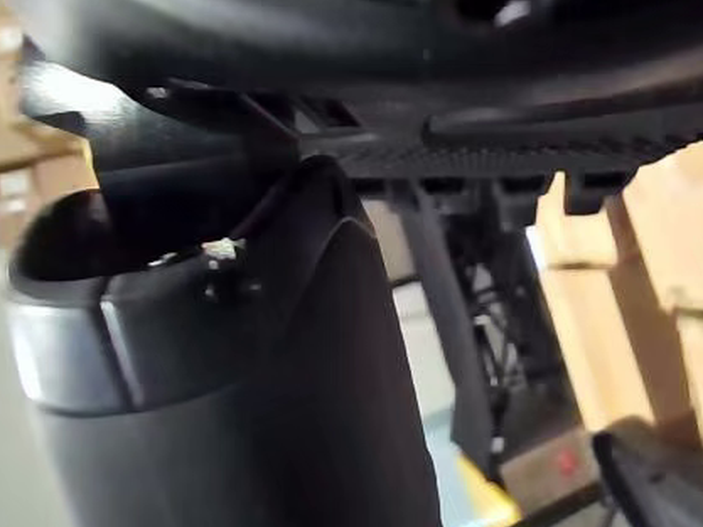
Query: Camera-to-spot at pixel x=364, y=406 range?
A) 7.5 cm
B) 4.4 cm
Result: A
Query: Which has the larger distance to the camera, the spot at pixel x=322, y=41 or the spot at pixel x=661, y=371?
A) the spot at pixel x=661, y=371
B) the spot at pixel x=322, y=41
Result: A
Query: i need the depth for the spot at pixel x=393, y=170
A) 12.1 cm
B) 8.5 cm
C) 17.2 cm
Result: B
